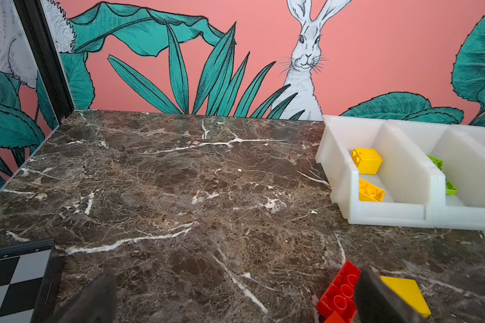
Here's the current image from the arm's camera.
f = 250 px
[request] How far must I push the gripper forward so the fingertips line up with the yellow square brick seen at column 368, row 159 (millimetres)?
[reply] 312 mm
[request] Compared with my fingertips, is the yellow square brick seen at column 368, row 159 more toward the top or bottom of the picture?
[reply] top
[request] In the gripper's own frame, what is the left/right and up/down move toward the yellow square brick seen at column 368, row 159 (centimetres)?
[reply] right by 23.6 cm, then down by 12.9 cm
